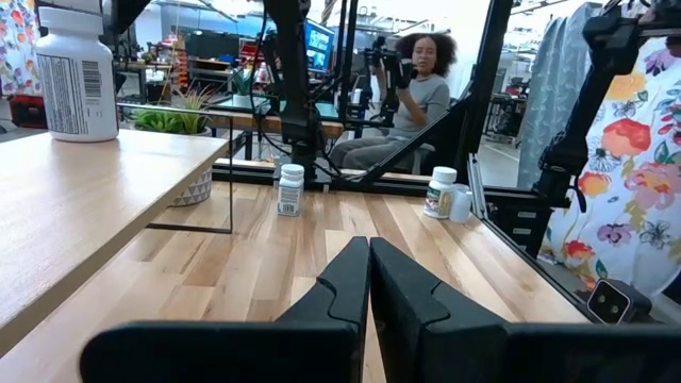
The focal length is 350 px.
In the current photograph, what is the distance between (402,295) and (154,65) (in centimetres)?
546.5

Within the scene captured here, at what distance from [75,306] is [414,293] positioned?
16.17 inches

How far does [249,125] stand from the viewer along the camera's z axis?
169.4cm

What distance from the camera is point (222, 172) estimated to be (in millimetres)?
752

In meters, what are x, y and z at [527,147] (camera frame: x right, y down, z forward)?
(1.503, -0.382, 2.792)

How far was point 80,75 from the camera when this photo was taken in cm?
35.1

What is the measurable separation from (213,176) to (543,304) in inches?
25.44

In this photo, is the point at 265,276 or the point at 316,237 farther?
the point at 316,237

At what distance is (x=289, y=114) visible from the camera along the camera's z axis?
0.698m

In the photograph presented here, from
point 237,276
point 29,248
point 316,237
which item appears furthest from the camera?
point 316,237

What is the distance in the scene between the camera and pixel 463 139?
762mm

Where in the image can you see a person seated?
[415,90]

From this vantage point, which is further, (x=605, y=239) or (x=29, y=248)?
(x=605, y=239)

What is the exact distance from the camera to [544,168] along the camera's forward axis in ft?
2.733

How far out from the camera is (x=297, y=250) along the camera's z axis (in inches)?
20.11

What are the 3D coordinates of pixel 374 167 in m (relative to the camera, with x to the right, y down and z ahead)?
(0.070, -0.060, 0.774)

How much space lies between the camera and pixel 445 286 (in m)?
0.072

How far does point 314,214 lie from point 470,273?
0.949 ft
